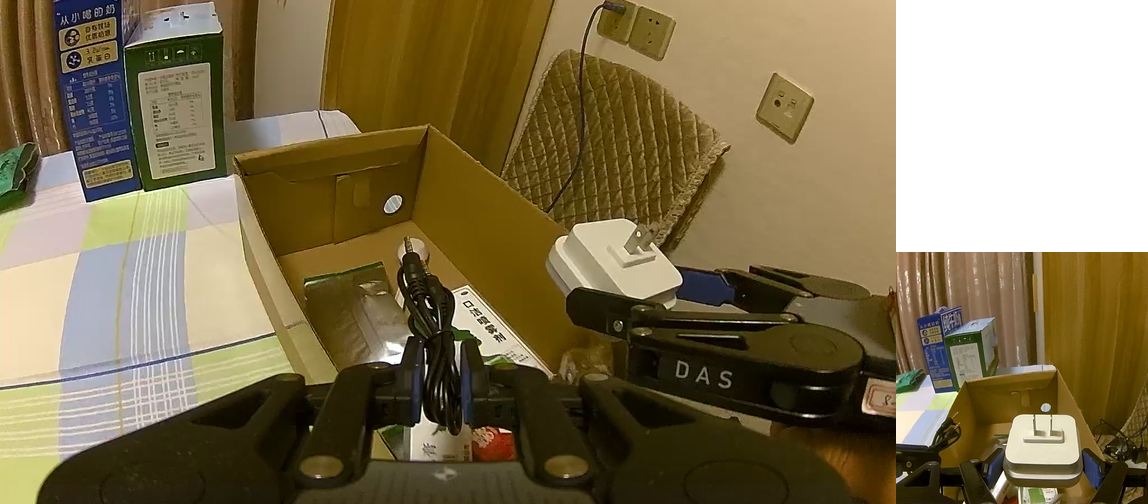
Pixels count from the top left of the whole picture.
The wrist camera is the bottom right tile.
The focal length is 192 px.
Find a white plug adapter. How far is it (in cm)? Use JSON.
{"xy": [1043, 446], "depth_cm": 12.3}
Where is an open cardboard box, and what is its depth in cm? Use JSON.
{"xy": [1067, 394], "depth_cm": 34.5}
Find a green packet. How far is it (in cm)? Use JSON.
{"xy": [901, 381], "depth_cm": 61.9}
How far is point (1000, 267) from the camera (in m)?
1.150
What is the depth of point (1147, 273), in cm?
55.6
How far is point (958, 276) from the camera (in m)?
1.155
